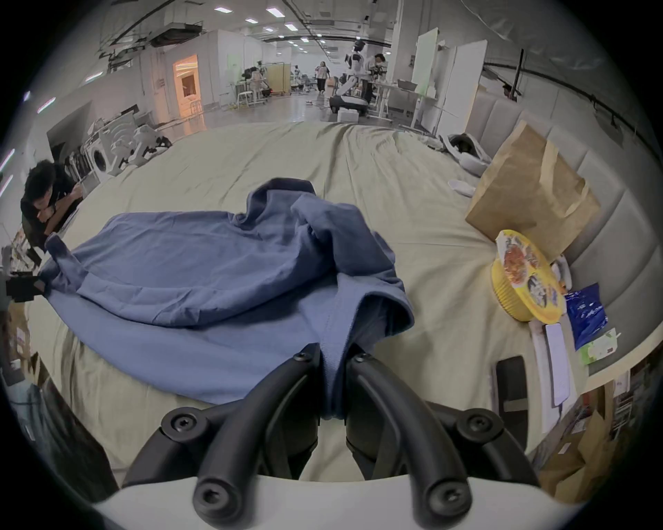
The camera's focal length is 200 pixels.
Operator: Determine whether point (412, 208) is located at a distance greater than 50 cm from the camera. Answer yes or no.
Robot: no
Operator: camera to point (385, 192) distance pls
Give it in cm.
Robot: 37.2
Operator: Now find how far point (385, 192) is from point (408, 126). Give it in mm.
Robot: 3642
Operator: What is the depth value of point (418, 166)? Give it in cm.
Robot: 48.1
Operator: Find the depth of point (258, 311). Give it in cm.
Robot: 19.6
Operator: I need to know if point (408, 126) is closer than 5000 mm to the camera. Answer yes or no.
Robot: yes
